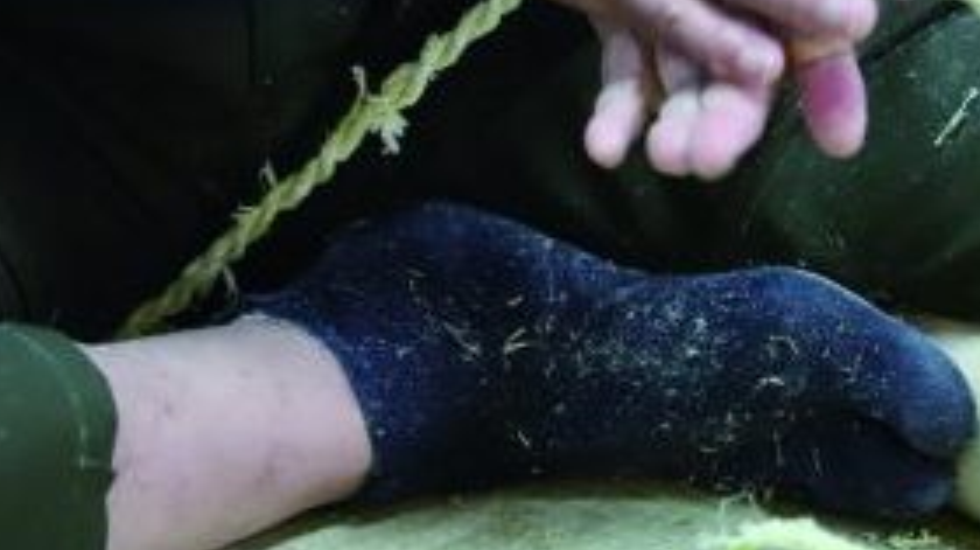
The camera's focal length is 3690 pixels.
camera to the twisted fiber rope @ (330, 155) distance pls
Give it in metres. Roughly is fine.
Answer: The twisted fiber rope @ (330, 155) sits about 1.26 metres away.
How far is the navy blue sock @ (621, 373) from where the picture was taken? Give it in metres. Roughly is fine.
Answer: Roughly 1.22 metres.
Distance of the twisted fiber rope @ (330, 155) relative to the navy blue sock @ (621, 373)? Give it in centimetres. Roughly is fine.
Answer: Around 13 centimetres, point to point.
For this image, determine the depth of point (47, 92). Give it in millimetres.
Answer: The camera is 1218 millimetres from point (47, 92).
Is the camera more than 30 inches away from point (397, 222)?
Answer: Yes
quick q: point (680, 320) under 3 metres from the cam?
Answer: Yes
